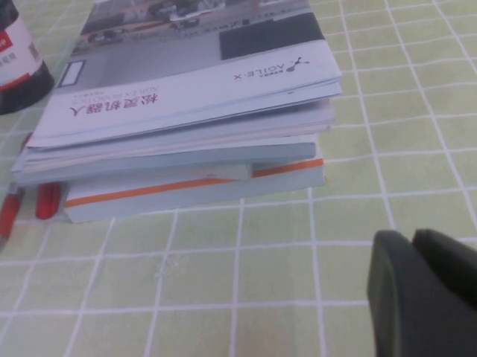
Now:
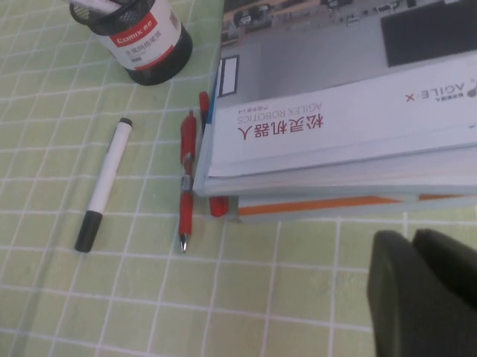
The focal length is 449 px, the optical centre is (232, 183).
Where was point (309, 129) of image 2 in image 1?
[143, 104]
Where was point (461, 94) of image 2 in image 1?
[281, 71]
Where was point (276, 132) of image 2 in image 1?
[109, 109]
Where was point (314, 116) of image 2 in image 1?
[149, 95]
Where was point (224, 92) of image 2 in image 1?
[64, 84]
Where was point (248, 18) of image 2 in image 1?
[102, 37]
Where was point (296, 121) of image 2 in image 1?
[131, 100]
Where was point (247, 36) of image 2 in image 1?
[97, 47]
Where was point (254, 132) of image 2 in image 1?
[86, 110]
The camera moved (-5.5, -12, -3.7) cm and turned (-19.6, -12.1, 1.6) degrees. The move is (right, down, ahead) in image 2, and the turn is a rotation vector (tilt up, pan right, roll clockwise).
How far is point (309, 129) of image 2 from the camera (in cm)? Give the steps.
Match in image 1: (143, 104)
Lens distortion: small
Without the rotation = (143, 104) rotated by (19.6, 12.1, -1.6) degrees = (230, -67)
Parallax in y = -67 - 129 = -196 px
Pixels from centre = -67 - 183 = -250 px
Depth = (focal length * move down - pixels from centre * move ahead) / parallax = (449 * (-12) - (-250) * (-3.7)) / (-196) = (-5388 - 925) / (-196) = -6313 / (-196) = 32.2 cm
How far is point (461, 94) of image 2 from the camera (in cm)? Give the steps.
Match in image 1: (281, 71)
Lens distortion: small
Without the rotation = (281, 71) rotated by (19.6, 12.1, -1.6) degrees = (393, -131)
Parallax in y = -131 - 94 = -225 px
Pixels from centre = -131 - 183 = -314 px
Depth = (focal length * move down - pixels from centre * move ahead) / parallax = (449 * (-12) - (-314) * (-3.7)) / (-225) = (-5388 - 1161.8) / (-225) = -6549.8 / (-225) = 29.1 cm
